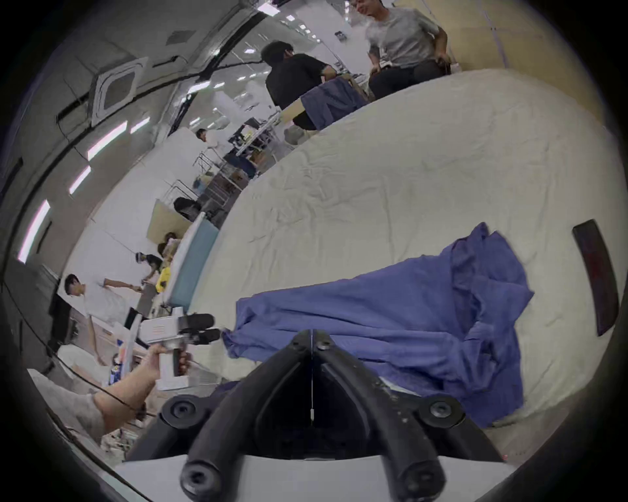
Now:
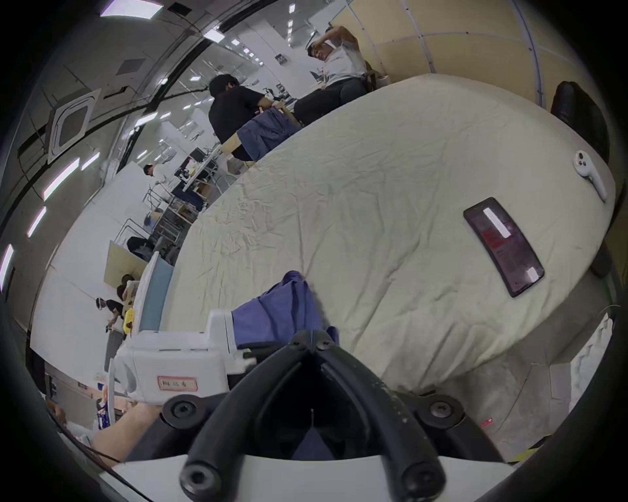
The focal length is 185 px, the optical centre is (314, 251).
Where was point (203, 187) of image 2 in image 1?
[257, 155]
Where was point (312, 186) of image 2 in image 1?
[399, 159]
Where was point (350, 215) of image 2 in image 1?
[454, 200]
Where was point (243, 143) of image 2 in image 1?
[307, 110]
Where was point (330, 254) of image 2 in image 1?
[430, 243]
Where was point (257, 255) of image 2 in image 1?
[326, 229]
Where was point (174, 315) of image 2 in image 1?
[212, 281]
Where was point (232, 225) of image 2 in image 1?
[293, 193]
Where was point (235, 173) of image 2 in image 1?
[293, 143]
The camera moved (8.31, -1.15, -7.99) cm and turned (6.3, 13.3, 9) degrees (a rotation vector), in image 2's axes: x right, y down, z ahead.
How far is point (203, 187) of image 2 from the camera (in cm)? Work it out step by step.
In image 1: (257, 155)
Lens distortion: too large to triangulate
Estimated depth ≈ 479.5 cm
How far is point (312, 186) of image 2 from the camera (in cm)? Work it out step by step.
In image 1: (399, 159)
Lens distortion: too large to triangulate
Estimated depth ≈ 52.4 cm
